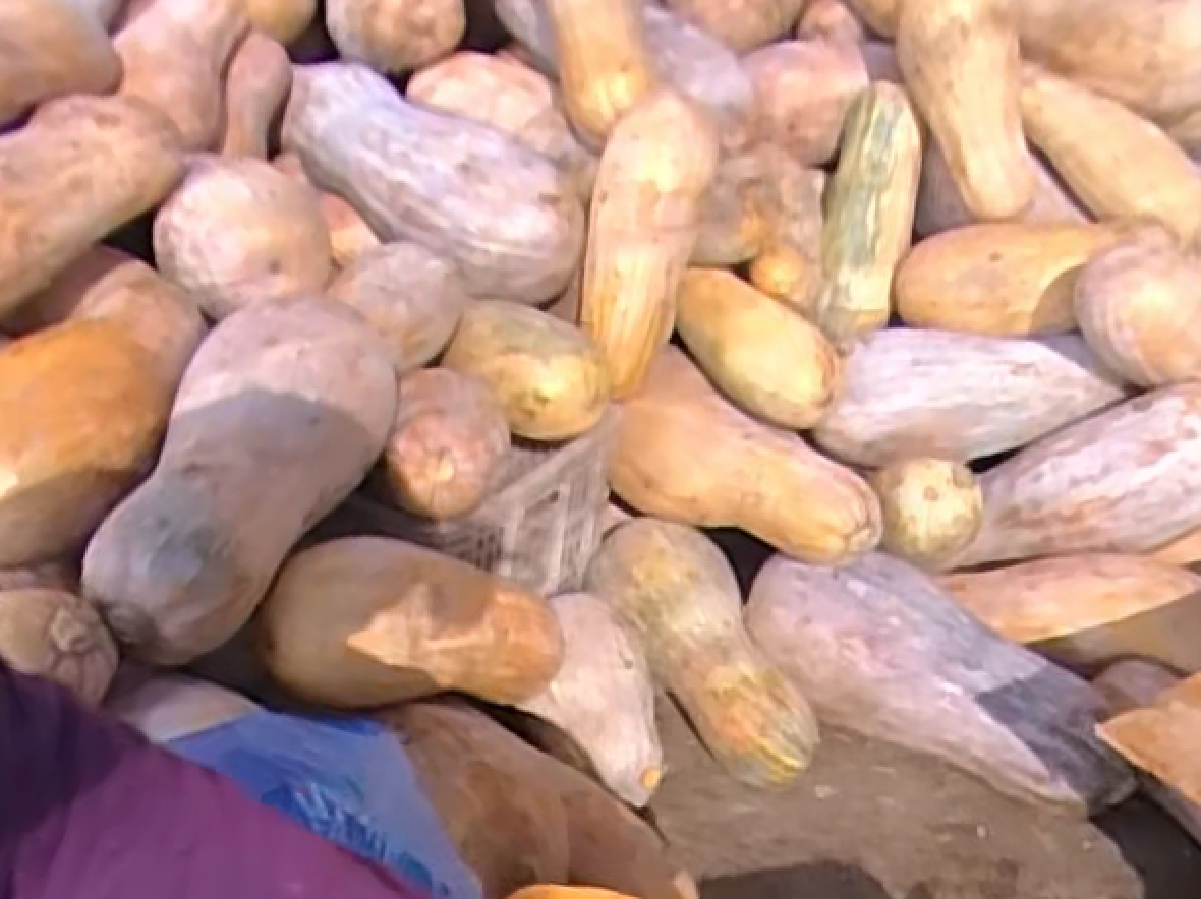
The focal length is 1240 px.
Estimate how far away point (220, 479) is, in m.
0.901
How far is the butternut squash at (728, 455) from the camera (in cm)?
133.9
